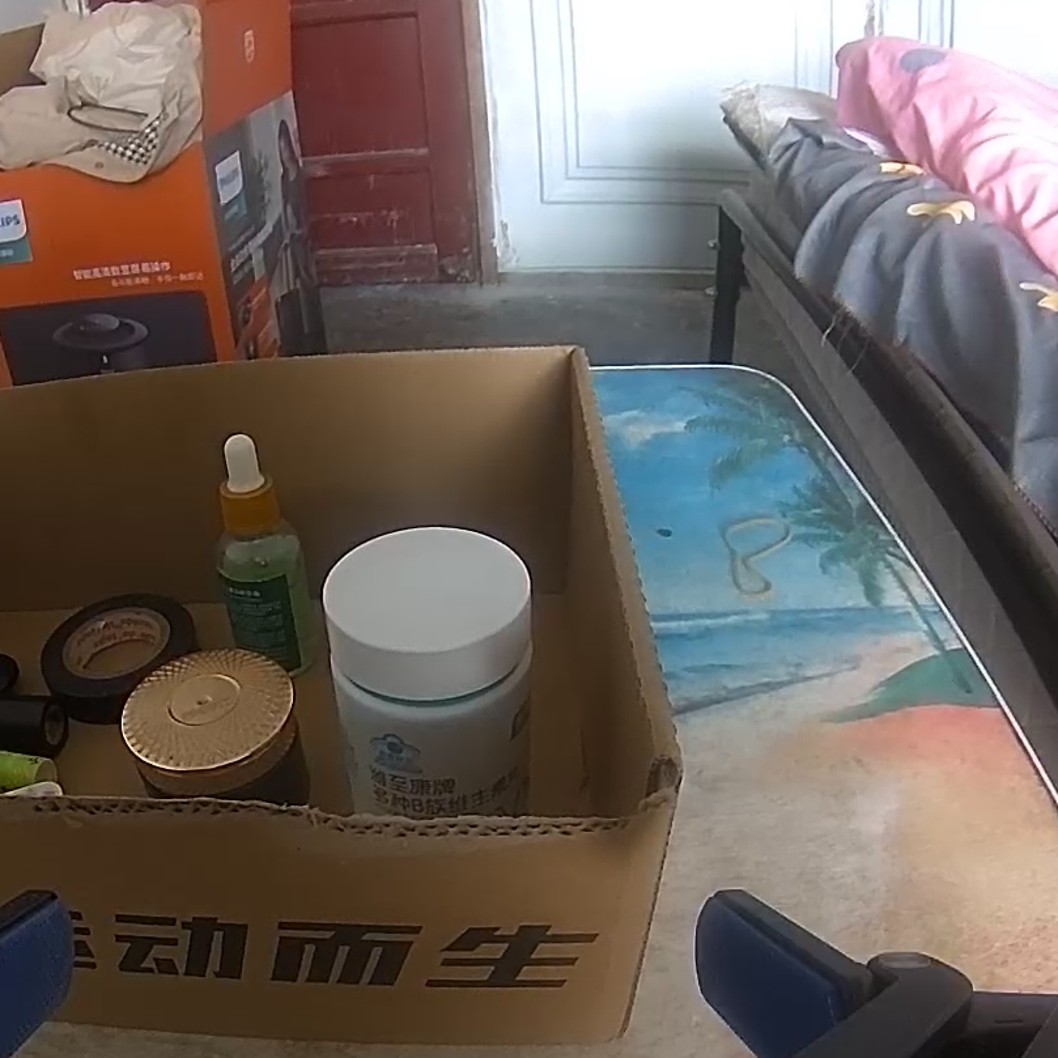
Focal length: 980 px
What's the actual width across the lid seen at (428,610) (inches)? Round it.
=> That'd be about 2 inches.
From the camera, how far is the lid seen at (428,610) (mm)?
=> I'd estimate 223 millimeters.
